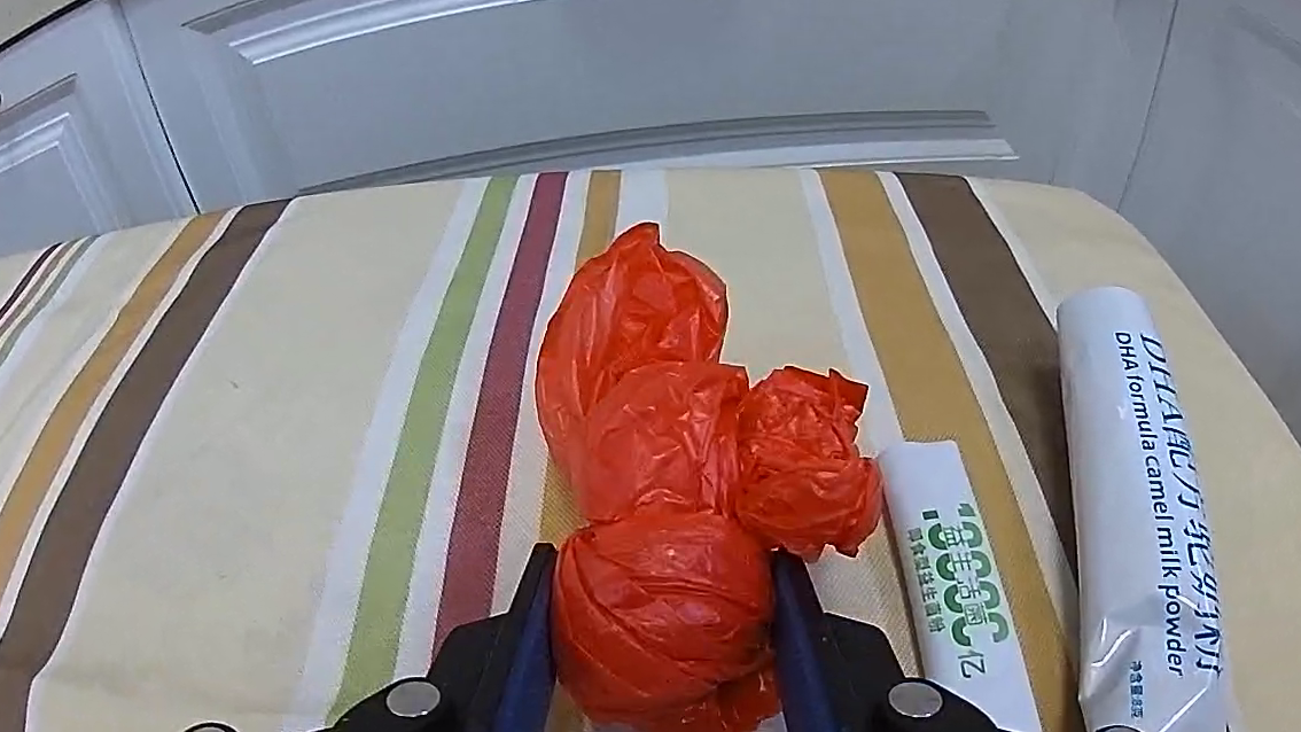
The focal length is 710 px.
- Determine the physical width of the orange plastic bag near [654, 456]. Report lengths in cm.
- 2.7 centimeters
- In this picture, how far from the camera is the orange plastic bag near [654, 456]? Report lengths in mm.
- 110 millimeters
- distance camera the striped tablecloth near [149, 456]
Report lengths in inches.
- 6.8 inches
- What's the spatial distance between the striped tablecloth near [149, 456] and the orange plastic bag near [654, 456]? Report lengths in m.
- 0.168 meters
